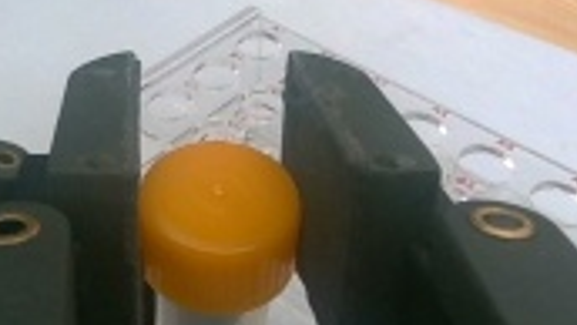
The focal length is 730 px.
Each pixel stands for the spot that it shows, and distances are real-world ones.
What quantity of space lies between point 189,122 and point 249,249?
6.82 inches

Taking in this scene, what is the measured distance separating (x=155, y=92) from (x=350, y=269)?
19.4 centimetres

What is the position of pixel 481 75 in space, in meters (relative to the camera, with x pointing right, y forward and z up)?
(0.096, 0.393, 0.045)

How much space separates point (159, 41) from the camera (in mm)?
401

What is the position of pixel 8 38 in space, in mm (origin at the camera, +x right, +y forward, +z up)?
(-161, 398, 72)

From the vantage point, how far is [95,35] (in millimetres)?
404

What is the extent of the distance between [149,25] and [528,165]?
24.1 cm

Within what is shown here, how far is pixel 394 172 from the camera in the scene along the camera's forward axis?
7.7 cm

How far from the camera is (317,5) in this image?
0.434 meters

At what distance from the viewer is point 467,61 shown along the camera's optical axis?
402 mm

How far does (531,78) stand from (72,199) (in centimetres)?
36.0

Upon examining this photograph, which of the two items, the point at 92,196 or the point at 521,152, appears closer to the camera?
the point at 92,196

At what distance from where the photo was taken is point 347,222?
0.259 feet

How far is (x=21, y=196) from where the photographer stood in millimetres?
117

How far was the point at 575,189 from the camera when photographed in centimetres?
24.1

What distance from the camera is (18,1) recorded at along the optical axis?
1.392 ft

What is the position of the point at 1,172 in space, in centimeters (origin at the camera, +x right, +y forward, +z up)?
(-4.7, 11.5, -0.2)

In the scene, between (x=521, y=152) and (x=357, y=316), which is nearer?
(x=357, y=316)

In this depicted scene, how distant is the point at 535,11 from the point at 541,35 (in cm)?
2.6

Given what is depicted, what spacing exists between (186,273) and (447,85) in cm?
32.1

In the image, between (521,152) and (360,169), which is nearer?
(360,169)
